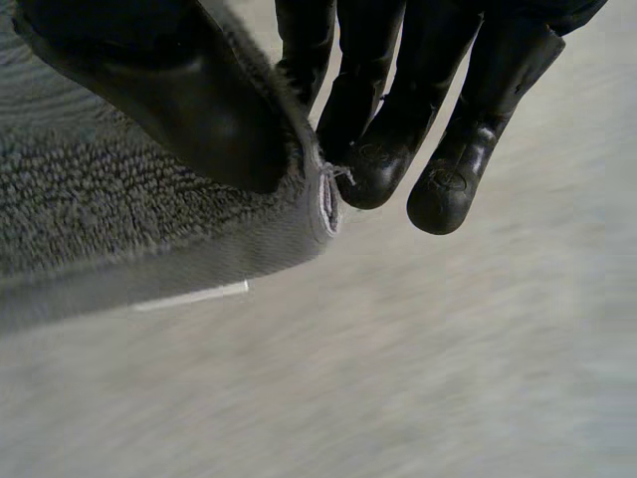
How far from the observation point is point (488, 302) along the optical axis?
1.993 feet

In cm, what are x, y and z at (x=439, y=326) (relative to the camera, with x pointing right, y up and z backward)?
(18.8, -13.6, -59.1)

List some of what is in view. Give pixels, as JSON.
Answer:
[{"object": "towel", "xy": [120, 220]}]

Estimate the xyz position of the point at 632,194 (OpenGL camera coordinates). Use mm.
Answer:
(527, 68, -644)

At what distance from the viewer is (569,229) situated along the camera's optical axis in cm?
62.9

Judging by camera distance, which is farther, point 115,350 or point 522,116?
point 522,116

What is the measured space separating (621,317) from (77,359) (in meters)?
0.83

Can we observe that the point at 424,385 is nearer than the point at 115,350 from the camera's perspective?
No

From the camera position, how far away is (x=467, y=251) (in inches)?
23.41

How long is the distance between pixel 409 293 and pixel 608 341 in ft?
1.25

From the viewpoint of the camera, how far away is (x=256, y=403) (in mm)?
529

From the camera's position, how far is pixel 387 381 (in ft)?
1.89

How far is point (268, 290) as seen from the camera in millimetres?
530

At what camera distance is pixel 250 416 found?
52.7 cm

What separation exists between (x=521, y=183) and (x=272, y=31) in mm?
432

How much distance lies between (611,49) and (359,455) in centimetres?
73.5

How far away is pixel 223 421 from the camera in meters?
0.52
